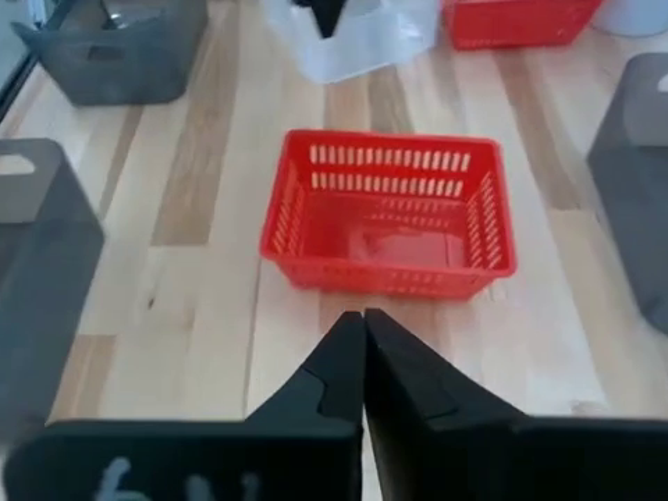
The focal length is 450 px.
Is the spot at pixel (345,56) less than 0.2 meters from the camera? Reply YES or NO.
NO.

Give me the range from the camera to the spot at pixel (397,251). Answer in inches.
About 13.3 inches from the camera.

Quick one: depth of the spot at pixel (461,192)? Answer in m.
Its depth is about 0.356 meters.

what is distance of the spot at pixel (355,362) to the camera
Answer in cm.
7.7 centimeters.

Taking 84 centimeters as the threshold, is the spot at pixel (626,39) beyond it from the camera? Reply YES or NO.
NO.

